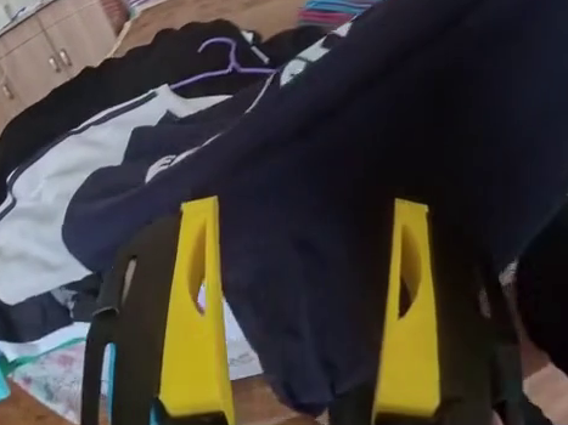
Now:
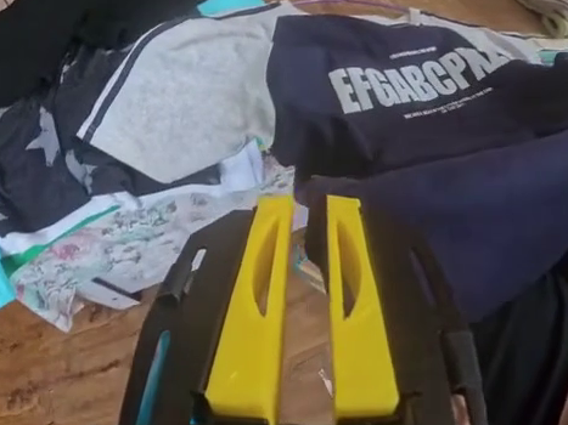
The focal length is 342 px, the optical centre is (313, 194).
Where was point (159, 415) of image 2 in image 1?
on the gripper
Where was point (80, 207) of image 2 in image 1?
[64, 327]
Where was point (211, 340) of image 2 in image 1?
on the gripper
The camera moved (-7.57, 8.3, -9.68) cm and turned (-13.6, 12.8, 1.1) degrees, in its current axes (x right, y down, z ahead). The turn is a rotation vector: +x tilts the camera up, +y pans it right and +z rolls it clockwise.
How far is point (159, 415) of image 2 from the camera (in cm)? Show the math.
In image 1: it moves with the camera, so can't triangulate
Estimated depth ≈ 5.6 cm
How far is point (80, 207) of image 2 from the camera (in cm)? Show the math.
In image 1: (64, 327)
Lens distortion: too large to triangulate
Estimated depth ≈ 40.1 cm
